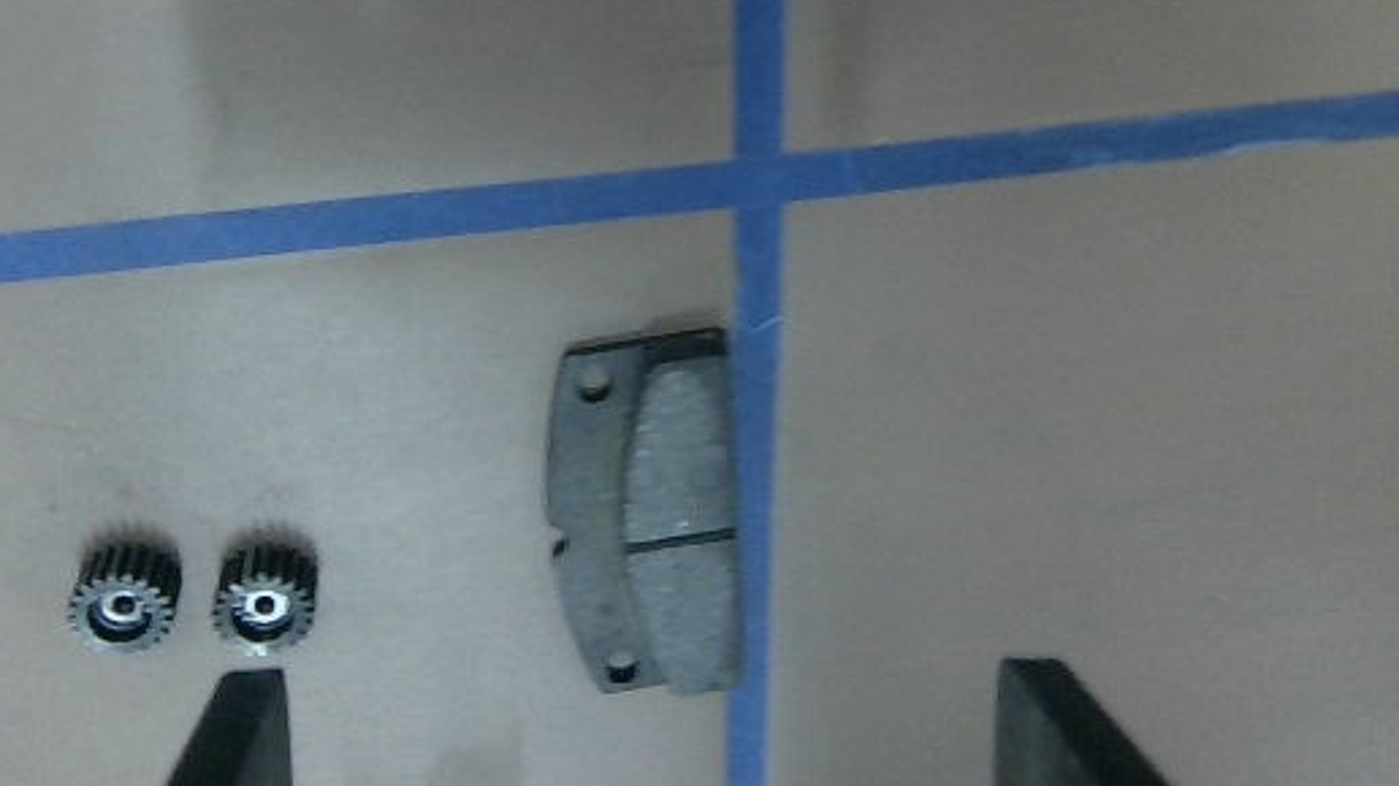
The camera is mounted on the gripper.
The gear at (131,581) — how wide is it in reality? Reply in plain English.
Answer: A grasp on the gear at (131,581) requires a jaw opening of about 2.1 cm.
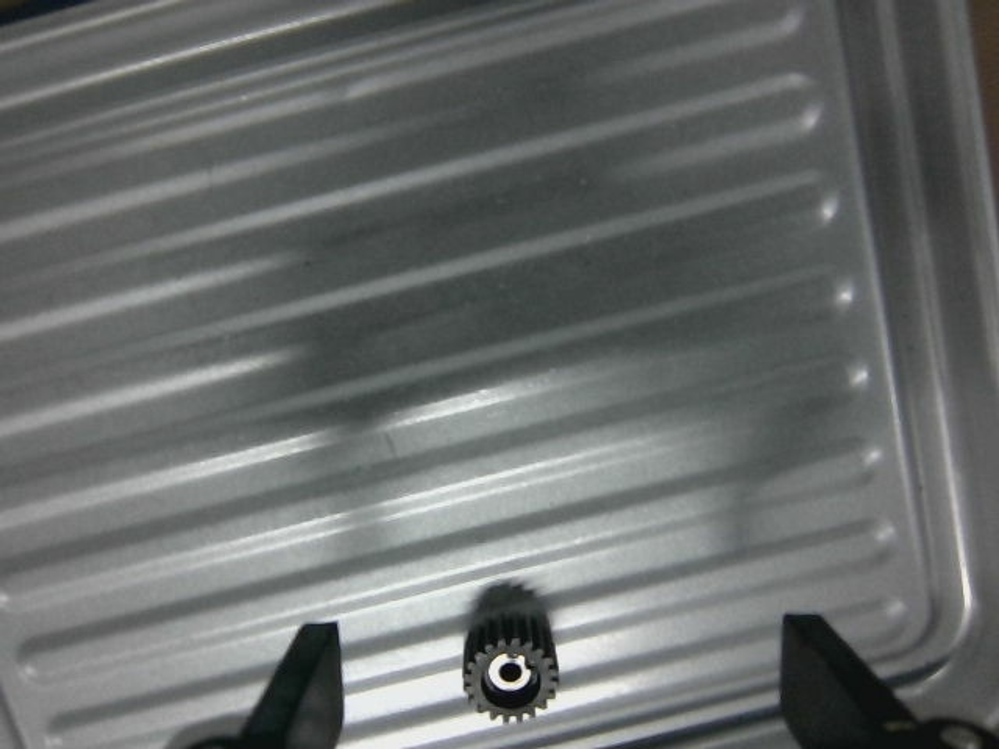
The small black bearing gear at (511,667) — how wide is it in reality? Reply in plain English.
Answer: A grasp on the small black bearing gear at (511,667) requires a jaw opening of about 2.0 cm.
